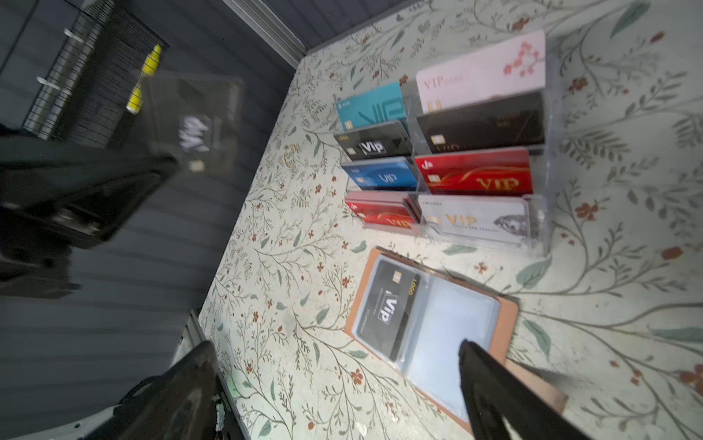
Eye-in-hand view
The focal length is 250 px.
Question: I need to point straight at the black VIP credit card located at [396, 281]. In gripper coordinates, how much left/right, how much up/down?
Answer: 6.7 cm to the right and 9.8 cm down.

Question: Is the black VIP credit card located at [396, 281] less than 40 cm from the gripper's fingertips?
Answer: Yep.

